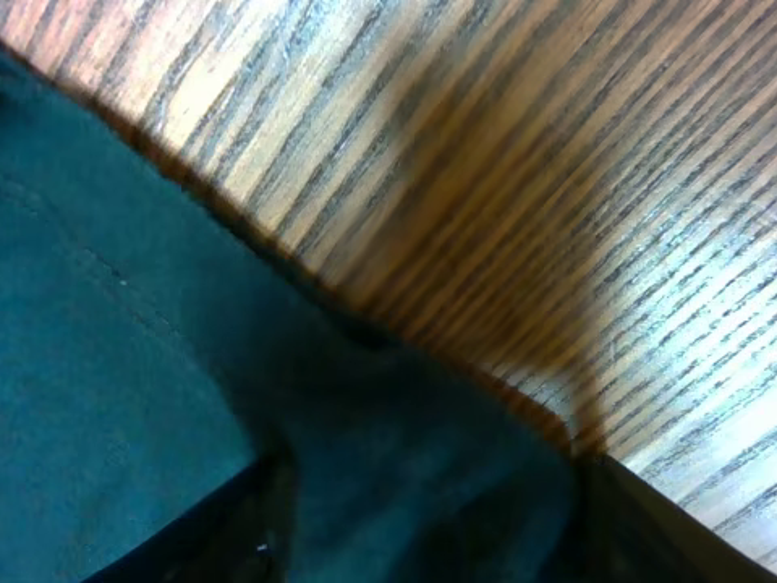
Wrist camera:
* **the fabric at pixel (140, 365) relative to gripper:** Left by 5.0 centimetres, then up by 2.2 centimetres, then forward by 0.4 centimetres.
